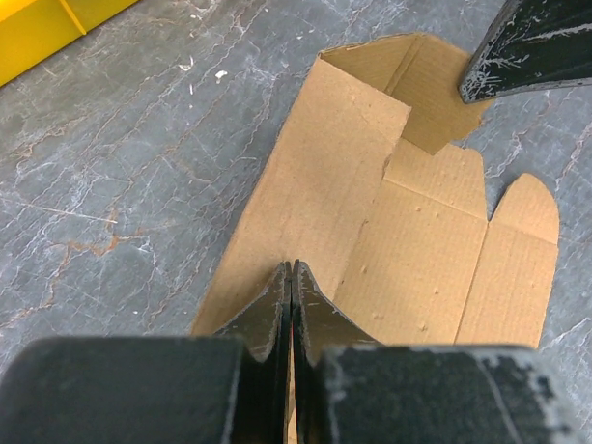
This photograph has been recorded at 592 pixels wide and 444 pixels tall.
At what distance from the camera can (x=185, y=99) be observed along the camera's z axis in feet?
0.845

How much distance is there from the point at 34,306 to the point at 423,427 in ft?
0.836

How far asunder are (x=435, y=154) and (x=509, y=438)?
25.3 cm

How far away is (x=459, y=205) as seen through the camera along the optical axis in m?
0.254

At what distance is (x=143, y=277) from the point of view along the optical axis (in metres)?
0.230

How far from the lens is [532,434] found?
29 millimetres

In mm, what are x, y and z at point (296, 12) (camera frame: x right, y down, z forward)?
(0, -156, 280)

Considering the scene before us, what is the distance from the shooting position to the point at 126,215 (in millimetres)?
237

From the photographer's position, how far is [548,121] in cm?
27.6

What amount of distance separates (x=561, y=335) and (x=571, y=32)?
18.6cm

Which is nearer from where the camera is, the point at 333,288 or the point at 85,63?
the point at 333,288

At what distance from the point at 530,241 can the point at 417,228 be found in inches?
3.10

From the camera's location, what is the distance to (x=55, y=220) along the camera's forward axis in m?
0.233

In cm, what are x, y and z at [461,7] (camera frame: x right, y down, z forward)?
(12.9, -16.8, 29.3)

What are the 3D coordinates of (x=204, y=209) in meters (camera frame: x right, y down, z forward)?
(-0.058, -0.008, 0.242)

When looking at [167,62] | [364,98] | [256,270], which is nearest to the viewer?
[256,270]

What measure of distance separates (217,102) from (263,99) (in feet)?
0.102

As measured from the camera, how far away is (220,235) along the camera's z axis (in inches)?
9.40

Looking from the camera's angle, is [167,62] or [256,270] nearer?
[256,270]

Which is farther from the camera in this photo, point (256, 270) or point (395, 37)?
point (395, 37)

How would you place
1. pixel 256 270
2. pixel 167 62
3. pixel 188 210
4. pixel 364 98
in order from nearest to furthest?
pixel 256 270 → pixel 364 98 → pixel 188 210 → pixel 167 62

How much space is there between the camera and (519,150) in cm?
26.9

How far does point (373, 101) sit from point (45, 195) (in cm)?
20.6
